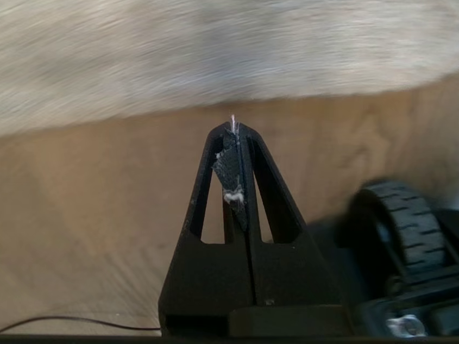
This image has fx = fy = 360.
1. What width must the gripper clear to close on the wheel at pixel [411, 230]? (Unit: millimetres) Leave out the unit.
72
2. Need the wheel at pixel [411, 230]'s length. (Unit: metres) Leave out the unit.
0.131
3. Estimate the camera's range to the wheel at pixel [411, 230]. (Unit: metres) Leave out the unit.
0.454
